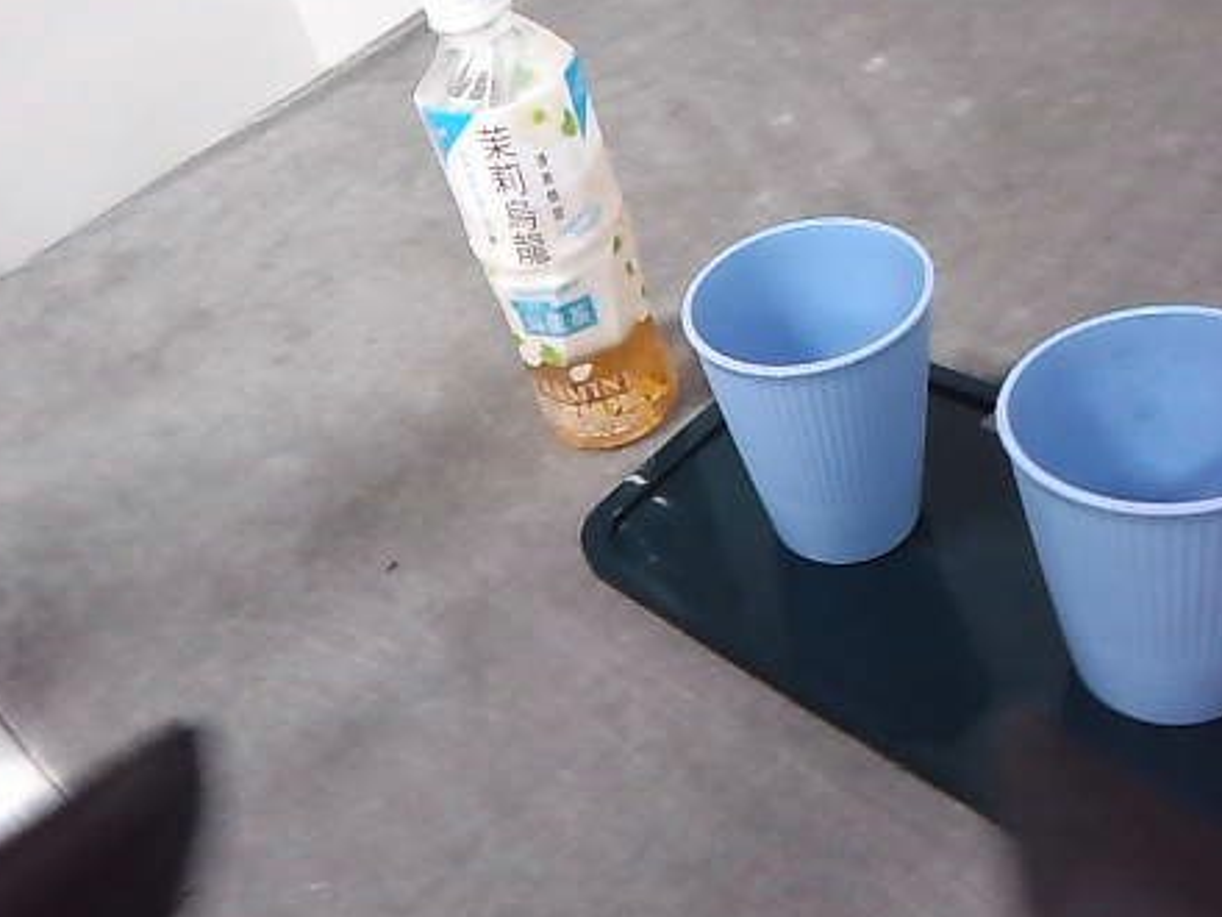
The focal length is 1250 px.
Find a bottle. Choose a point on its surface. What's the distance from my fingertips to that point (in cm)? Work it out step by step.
Where the fingertips would meet: at (609, 755), depth ≈ 12.3 cm
Bottle: at (506, 109), depth ≈ 43.0 cm
Ahead = object depth - fingertip depth = 43.0 - 12.3 = 30.7 cm
Right of the fingertips ≈ -3.3 cm
Down from the fingertips ≈ -14.8 cm
Distance = √(ahead² + right² + down²) = √(30.7² + (-3.3)² + (-14.8)²) = 34.2 cm
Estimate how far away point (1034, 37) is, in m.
0.698
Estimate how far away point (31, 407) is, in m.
0.715
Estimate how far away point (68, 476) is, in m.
0.654
